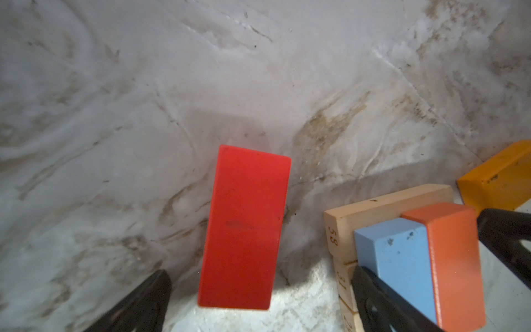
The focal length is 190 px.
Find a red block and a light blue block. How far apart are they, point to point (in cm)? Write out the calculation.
Red block: at (244, 230), depth ~ 8.1 cm
Light blue block: at (399, 259), depth ~ 8.6 cm
Gap in the image plane ~ 7.2 cm
Depth gap = 8.6 - 8.1 = 0.5 cm
Straight-line distance = sqrt(gap in the image plane**2 + depth gap**2) = sqrt(7.2**2 + 0.5**2) = 7.2 cm
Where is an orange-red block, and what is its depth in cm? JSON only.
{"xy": [454, 259], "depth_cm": 9.1}
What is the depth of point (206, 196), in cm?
10.1
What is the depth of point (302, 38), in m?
0.11
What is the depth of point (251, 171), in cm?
8.1
